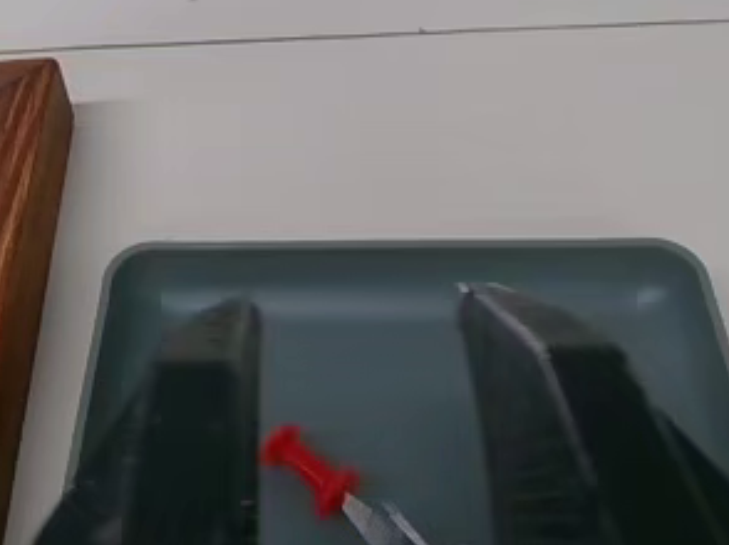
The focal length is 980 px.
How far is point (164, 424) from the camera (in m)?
0.072
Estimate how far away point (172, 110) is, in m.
0.198
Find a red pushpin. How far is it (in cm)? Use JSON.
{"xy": [333, 484], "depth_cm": 13.4}
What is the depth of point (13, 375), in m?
0.148
